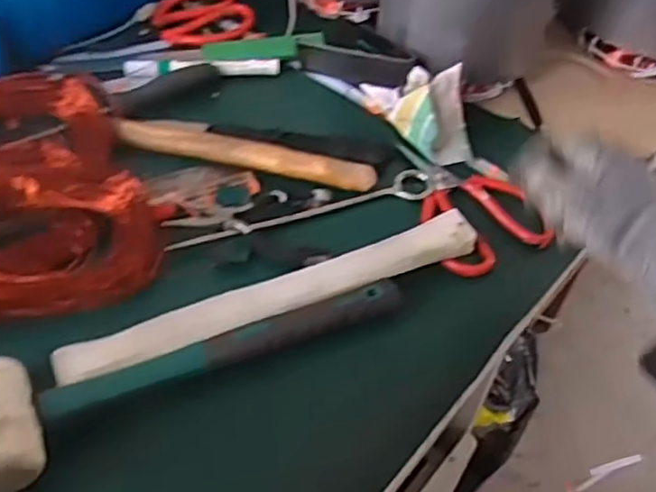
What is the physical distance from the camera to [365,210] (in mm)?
551

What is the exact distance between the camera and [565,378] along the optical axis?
1.202 metres

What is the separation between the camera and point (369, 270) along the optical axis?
48.5cm

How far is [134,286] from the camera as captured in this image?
497 mm

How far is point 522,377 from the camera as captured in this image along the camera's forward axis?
0.942m

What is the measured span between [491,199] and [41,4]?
0.440m

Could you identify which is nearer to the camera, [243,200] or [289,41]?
[243,200]

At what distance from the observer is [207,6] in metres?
0.730

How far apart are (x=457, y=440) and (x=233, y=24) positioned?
54.0cm

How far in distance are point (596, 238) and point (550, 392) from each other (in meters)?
0.898

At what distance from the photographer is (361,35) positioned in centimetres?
67.0

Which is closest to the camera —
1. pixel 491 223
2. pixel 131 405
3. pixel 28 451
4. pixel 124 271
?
pixel 28 451

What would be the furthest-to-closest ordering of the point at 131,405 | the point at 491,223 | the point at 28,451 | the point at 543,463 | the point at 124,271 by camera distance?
1. the point at 543,463
2. the point at 491,223
3. the point at 124,271
4. the point at 131,405
5. the point at 28,451

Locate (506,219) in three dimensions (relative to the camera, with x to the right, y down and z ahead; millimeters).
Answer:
(146, -21, 550)

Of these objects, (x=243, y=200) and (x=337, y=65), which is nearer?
(x=243, y=200)

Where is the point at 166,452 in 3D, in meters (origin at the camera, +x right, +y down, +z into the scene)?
(-0.105, 0.135, 0.445)

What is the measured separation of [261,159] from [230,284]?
120 millimetres

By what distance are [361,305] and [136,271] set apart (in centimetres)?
16.5

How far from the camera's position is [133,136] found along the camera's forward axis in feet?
1.892

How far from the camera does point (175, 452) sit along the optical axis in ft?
1.467

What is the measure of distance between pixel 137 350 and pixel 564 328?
3.154 ft

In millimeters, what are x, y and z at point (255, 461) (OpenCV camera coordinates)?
(-48, 146, 458)

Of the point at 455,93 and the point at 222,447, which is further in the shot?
the point at 455,93
